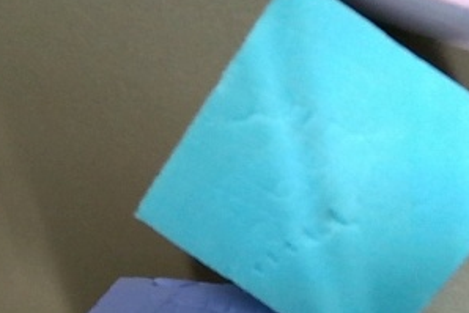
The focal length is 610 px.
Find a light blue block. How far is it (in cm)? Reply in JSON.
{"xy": [340, 175], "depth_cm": 12.1}
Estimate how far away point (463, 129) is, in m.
0.116
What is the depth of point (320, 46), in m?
0.116
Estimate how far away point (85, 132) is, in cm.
18.7
